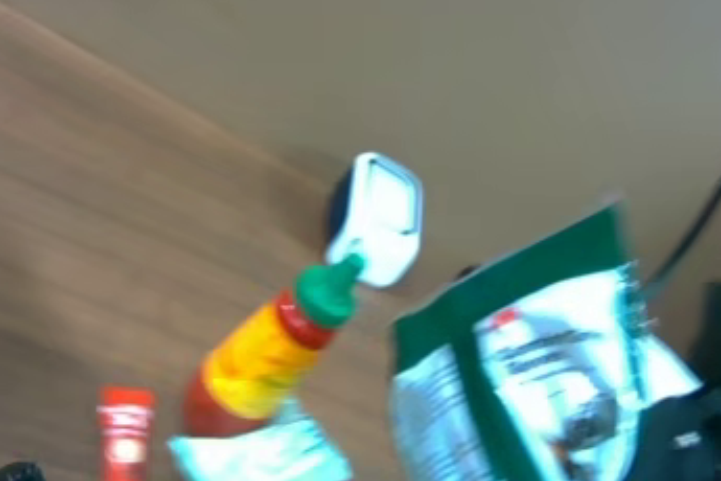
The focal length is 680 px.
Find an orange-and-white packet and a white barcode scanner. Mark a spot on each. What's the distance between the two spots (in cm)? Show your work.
Orange-and-white packet: at (126, 406), depth ≈ 44.4 cm
White barcode scanner: at (373, 226), depth ≈ 71.3 cm
Gap in the image plane ≈ 20.5 cm
Depth gap = 71.3 - 44.4 = 26.9 cm
Distance = √(gap in the image plane² + depth gap²) = √(20.5² + 26.9²) = 33.8 cm
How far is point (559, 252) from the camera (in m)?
0.293
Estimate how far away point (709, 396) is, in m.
0.306
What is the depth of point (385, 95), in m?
0.776
